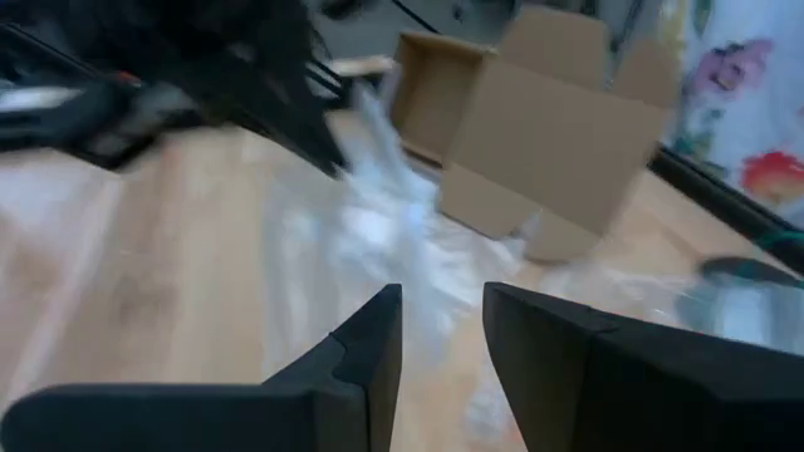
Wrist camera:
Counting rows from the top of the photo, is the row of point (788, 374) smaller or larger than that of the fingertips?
larger

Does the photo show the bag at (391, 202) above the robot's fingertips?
yes

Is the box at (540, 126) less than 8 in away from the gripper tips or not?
no

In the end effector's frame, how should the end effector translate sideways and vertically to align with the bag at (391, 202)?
left 0.9 in / down 2.1 in

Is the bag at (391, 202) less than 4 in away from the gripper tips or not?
no

